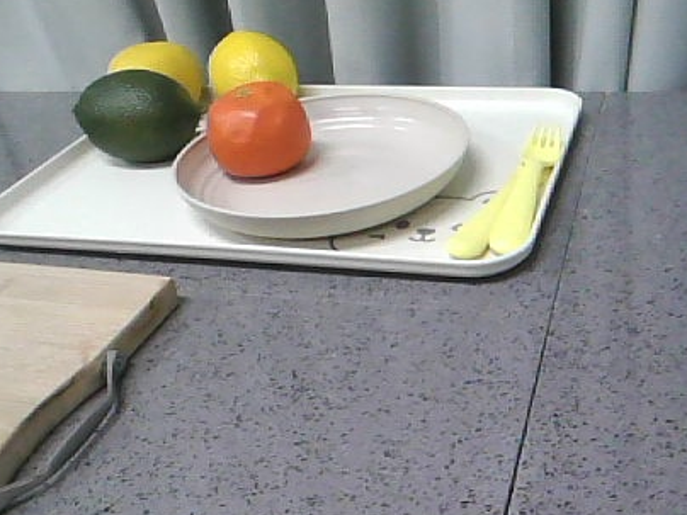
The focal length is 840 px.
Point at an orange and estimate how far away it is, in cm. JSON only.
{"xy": [259, 126], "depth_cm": 55.9}
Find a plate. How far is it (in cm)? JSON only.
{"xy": [385, 153], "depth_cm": 61.2}
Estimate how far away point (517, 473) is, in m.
0.352
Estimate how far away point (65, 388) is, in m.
0.402
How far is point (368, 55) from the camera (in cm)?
72.8
